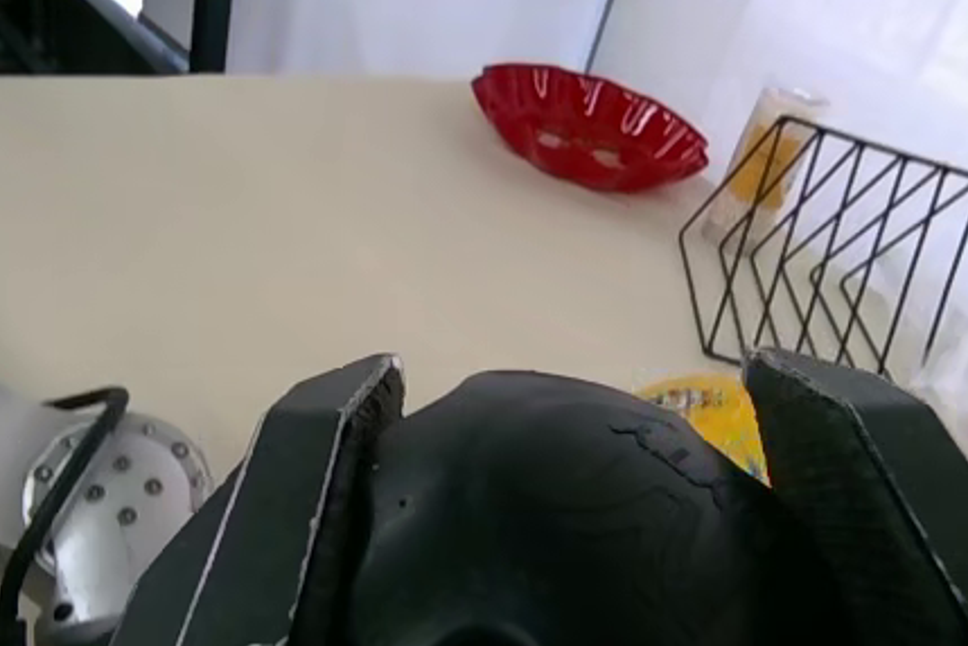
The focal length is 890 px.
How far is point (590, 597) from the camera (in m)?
0.07
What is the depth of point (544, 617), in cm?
6.3
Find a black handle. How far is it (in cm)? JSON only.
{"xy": [558, 626], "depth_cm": 6.3}
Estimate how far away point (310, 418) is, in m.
0.08
